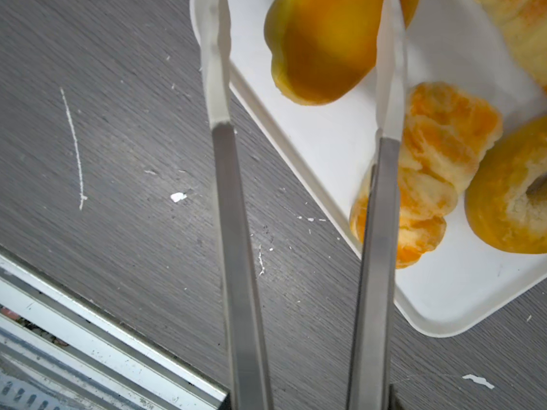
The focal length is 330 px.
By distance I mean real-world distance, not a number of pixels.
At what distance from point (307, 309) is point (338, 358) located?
5.5 centimetres

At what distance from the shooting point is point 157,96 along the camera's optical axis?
233 millimetres

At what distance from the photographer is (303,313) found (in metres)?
0.270

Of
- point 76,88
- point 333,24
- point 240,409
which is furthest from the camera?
point 76,88

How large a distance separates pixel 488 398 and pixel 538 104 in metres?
0.252

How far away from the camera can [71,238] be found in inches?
10.53

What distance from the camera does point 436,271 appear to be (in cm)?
24.8

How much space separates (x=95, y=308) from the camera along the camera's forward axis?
0.284m

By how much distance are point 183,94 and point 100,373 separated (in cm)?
23.9

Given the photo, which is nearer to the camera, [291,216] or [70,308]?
[291,216]

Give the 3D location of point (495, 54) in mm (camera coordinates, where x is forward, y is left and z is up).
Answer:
(203, -148, 94)

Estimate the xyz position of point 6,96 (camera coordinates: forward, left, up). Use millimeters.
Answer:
(242, 175, 67)

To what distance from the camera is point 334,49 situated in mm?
164

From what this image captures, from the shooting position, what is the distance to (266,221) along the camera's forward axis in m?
0.251

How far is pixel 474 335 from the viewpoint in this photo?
0.264m

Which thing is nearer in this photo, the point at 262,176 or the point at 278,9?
the point at 278,9

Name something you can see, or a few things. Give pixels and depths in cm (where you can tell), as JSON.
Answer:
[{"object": "ring bagel", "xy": [546, 184]}, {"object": "twisted pastry", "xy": [435, 163], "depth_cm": 18.3}, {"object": "glossy croissant", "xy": [335, 23], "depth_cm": 15.9}, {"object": "white tray", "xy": [446, 298], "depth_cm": 25.4}]

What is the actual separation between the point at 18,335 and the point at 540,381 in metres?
0.468
